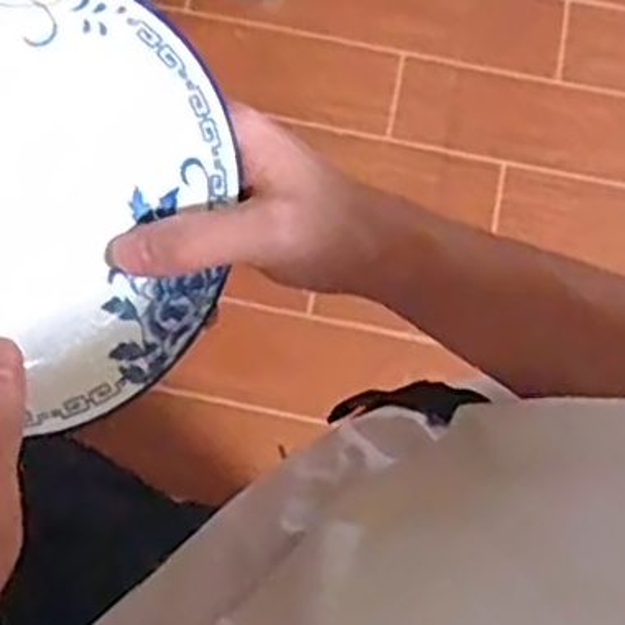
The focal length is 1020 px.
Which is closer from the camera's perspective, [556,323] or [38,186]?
[38,186]

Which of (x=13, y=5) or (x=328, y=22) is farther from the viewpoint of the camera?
(x=328, y=22)

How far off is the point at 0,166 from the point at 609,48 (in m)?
1.423

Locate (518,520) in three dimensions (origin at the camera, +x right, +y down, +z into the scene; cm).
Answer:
(7.2, 7.3, 36.7)

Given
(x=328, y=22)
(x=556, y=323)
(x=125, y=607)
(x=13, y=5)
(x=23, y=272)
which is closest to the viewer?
(x=13, y=5)

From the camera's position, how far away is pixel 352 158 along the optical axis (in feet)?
5.007

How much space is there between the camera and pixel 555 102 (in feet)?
5.001

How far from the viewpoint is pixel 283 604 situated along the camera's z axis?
0.418m

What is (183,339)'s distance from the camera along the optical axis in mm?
381

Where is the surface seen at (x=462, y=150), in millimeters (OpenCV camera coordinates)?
(221, -241, 1520)

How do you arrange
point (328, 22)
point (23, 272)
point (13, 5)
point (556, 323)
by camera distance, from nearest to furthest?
point (13, 5), point (23, 272), point (556, 323), point (328, 22)

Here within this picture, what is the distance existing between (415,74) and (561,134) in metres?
0.231

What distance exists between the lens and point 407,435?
1.767 ft

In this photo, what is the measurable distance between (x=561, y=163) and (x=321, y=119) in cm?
35.9

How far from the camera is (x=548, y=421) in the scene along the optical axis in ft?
1.356

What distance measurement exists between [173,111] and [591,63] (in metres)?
1.365

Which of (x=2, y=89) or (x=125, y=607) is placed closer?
(x=2, y=89)

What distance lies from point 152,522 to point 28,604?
109 mm

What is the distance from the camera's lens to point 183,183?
1.228 feet

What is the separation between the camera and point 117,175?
1.197 ft

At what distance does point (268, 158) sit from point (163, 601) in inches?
11.26

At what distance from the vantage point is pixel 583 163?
4.976 ft

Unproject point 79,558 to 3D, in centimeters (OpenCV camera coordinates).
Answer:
(-17.4, 18.4, 75.7)
